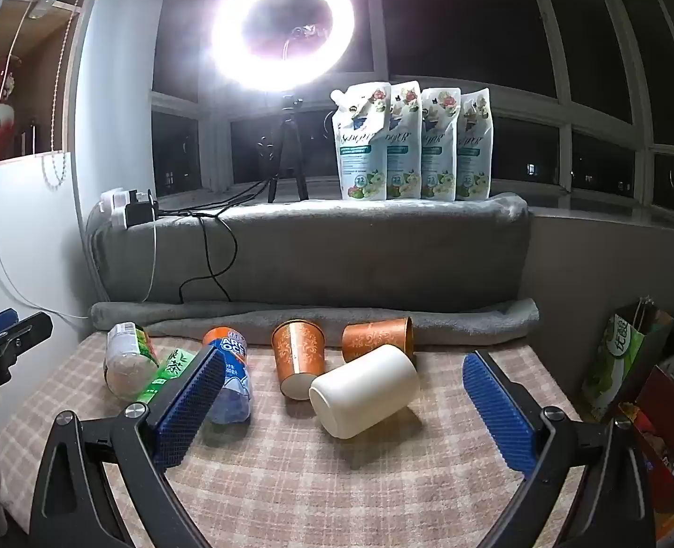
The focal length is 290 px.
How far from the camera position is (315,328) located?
0.37m

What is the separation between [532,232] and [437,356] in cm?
24.4

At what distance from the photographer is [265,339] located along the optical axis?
419 millimetres

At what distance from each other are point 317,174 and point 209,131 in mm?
504

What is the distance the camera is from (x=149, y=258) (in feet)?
1.47

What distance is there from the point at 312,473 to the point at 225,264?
1.078 ft

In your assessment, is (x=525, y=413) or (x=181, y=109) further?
(x=181, y=109)

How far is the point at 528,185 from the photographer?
102.4 centimetres

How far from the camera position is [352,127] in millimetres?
473

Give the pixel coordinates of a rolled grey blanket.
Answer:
(317,317)

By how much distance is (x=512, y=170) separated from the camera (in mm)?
1032

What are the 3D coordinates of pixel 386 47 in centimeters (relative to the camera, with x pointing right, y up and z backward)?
(19.1, 89.5, -87.9)

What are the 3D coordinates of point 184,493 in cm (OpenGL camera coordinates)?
(-14.3, -20.6, -18.4)

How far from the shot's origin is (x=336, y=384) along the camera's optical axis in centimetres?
25.3

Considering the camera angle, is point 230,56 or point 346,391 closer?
point 346,391

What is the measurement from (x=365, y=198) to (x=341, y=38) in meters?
0.30

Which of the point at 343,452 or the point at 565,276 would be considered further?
the point at 565,276

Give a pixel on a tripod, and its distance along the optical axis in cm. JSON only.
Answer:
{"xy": [300, 170], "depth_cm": 47.4}

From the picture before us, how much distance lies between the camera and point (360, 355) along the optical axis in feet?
1.13

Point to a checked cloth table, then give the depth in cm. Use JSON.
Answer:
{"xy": [340, 488], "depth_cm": 20.5}

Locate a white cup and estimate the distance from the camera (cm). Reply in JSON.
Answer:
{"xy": [364, 397], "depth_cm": 24.5}
